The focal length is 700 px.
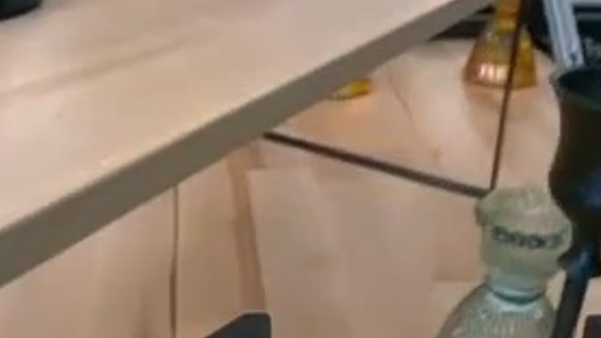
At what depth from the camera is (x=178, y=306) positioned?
13.54 inches

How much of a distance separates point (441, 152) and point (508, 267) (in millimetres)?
256

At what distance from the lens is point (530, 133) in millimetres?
545

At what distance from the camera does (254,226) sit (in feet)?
1.338

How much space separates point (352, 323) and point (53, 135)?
200mm

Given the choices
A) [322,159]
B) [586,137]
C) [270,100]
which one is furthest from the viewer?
[322,159]

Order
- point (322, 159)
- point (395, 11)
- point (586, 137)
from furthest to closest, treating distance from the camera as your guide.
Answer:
point (322, 159) → point (395, 11) → point (586, 137)

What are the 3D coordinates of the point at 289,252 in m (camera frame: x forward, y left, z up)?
(0.387, 0.005, -0.046)

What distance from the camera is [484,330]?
0.859ft

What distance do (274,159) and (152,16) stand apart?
8.62 inches

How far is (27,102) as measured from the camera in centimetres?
19.1

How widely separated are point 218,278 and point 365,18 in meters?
0.162

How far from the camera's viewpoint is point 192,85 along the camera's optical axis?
203 mm

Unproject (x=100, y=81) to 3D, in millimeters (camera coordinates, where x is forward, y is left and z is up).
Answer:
(206, 55, 24)

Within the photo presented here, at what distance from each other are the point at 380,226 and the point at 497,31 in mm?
285

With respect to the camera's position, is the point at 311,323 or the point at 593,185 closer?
the point at 593,185

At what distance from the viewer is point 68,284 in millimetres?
356

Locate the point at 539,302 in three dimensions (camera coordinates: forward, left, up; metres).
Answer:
(0.261, -0.092, -0.051)

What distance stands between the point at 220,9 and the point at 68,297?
16.4cm

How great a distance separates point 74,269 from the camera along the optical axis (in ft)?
1.202

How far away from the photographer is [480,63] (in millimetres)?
611

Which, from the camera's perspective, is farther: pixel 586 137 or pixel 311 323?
pixel 311 323
